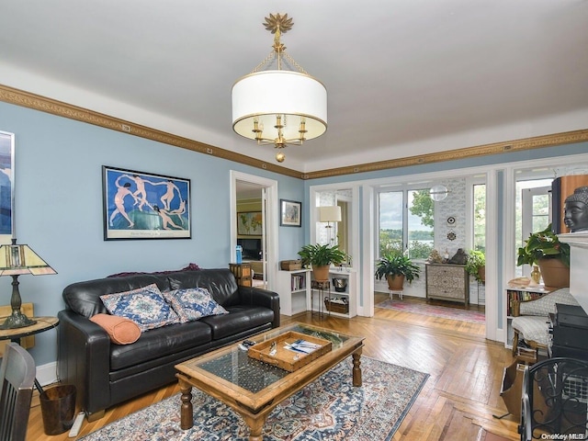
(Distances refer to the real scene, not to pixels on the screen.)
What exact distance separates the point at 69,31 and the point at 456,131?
407cm

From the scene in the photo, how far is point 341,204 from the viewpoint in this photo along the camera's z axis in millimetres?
7559

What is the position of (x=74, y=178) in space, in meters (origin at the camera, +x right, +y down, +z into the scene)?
(-1.98, -0.38, 2.80)

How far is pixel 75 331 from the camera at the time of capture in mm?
2266

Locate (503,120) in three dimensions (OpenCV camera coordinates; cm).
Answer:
(242, -115, 359)

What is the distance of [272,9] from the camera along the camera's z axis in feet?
5.96

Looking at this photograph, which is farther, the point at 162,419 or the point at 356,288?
the point at 356,288

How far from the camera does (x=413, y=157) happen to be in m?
4.48

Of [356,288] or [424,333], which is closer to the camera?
[424,333]

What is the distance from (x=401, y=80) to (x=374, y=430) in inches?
106

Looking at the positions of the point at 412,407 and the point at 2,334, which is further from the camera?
the point at 412,407

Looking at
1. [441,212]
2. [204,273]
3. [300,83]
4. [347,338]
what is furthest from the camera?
[441,212]

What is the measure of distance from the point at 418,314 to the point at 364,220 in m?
1.77

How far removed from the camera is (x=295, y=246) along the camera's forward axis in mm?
5449

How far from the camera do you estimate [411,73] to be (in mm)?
2541

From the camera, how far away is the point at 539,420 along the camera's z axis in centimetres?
199

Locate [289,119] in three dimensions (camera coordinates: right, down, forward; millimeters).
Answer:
(-28, -683, 2102)

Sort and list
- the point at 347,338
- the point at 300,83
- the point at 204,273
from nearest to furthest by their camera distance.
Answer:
the point at 300,83 → the point at 347,338 → the point at 204,273

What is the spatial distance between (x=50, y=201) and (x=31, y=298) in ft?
2.66

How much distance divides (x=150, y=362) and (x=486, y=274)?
3.90m

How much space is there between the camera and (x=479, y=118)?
3.55m

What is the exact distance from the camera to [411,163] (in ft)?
14.8

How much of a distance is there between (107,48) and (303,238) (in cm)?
406
